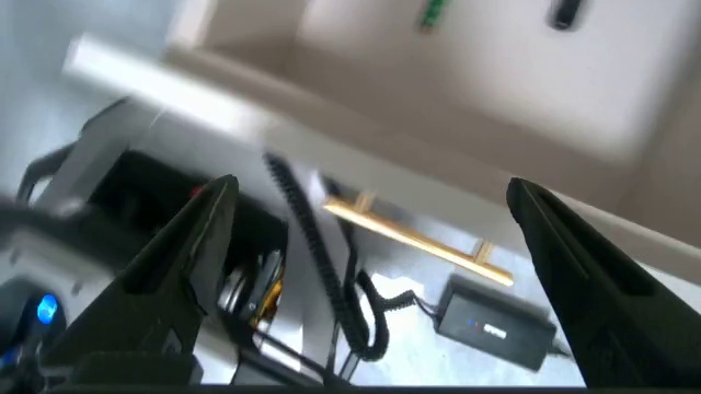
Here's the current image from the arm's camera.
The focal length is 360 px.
<question>Report the depth value at the surface at (151, 20). [centimetres]</question>
<answer>78.2 cm</answer>
<question>Range to the surface at (317, 83) (centimetres)?</question>
<answer>33.7 cm</answer>
<question>Determine whether the surface at (600, 109) is located at a distance greater than 23 cm from the camera.</question>
<answer>yes</answer>
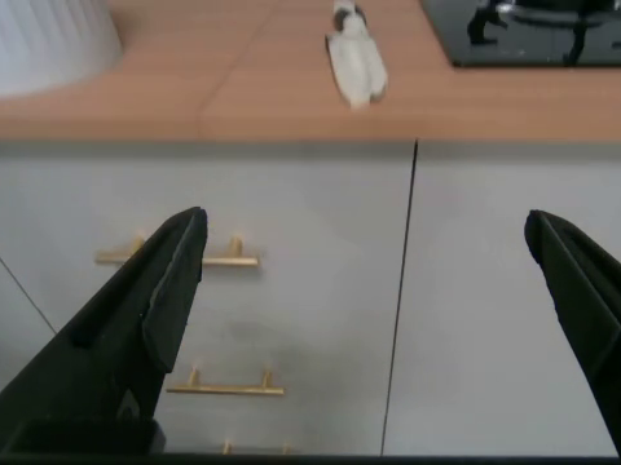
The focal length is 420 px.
<question>Report the depth value at the surface at (0, 377). [centimetres]</question>
<answer>68.0 cm</answer>
<question>Range to the surface at (181, 137) (centimetres)?</question>
<answer>32.6 cm</answer>
<question>Determine whether the surface at (423, 67) is located at a distance greater than 70 cm from the camera.</question>
<answer>no</answer>
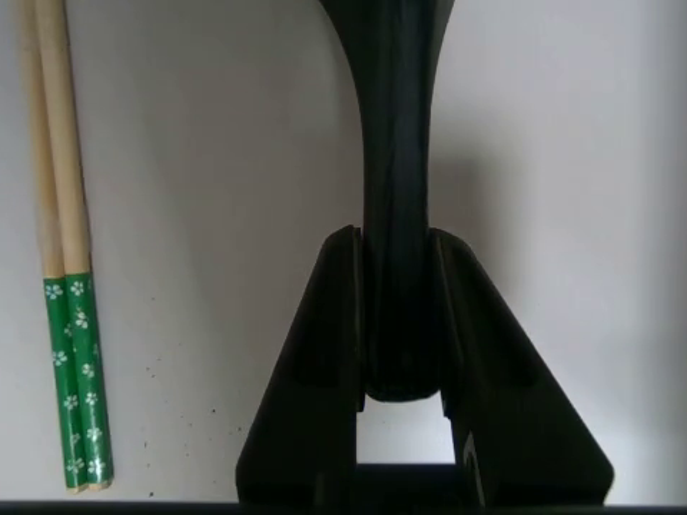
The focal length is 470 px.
<question>Report the depth value at the surface at (92, 253). [centimetres]</question>
<answer>16.6 cm</answer>
<question>Range to the surface at (501, 278) (centimetres)?</question>
<answer>16.1 cm</answer>
<question>Determine whether the surface at (226, 120) is located at a distance greater than 11 cm from the camera.</question>
<answer>yes</answer>
